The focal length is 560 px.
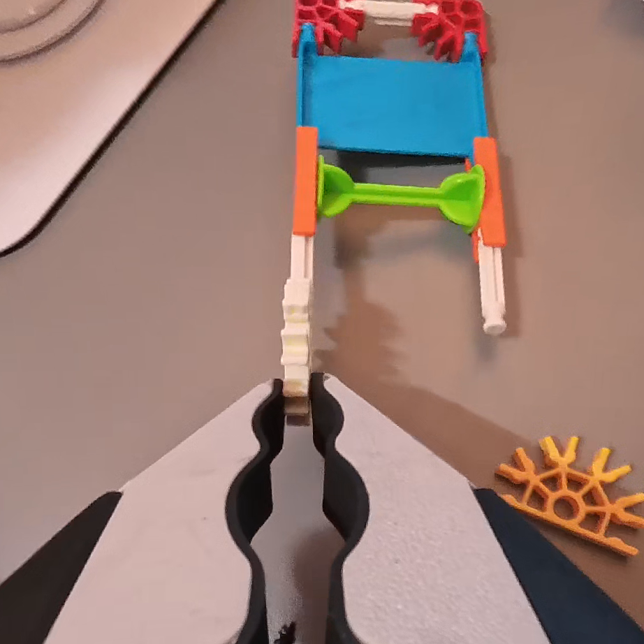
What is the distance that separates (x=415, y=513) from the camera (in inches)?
3.40

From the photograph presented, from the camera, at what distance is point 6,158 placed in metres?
0.230

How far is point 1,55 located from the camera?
0.246 meters

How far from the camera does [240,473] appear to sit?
3.72 inches

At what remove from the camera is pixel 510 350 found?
16.7 centimetres

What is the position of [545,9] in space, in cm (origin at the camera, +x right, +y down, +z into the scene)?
(7.4, -9.9, 22.0)

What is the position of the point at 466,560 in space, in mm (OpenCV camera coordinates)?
(21, 35, 77)

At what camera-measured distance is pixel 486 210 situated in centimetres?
17.7

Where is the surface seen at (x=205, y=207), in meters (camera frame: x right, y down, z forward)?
(-0.042, -0.036, 0.208)

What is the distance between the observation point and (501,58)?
0.214 meters

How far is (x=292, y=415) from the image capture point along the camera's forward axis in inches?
5.63

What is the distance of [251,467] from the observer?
0.097 meters
